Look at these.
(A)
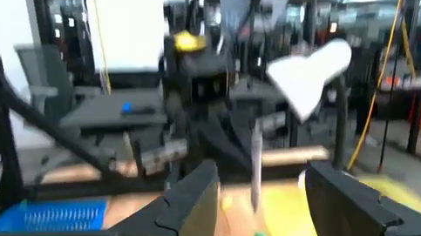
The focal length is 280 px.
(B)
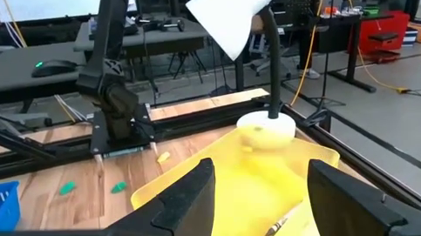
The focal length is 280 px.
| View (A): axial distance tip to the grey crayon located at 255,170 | 12.7 cm. |
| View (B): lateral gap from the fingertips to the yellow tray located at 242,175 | 0.5 cm left. |
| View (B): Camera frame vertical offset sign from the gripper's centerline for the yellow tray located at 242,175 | Down. |
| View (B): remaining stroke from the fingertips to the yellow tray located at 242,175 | 33.5 cm. |
